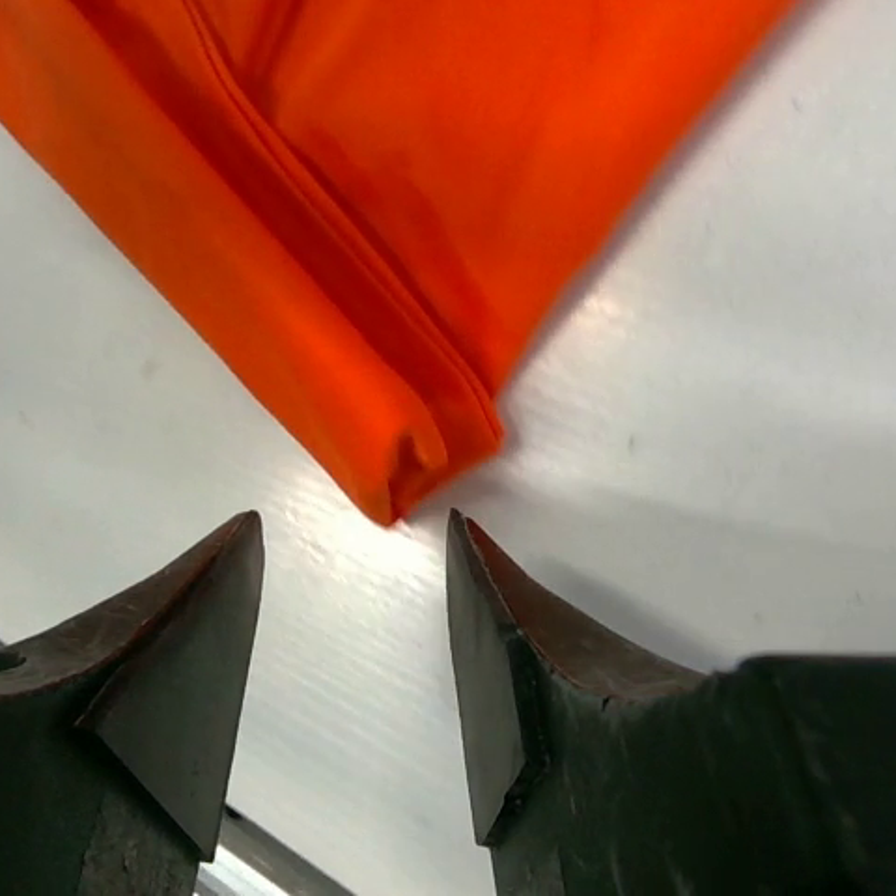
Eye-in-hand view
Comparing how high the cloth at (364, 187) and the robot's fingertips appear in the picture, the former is higher.
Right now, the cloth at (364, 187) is 9.7 cm from the gripper tips.
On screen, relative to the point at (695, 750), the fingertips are higher.
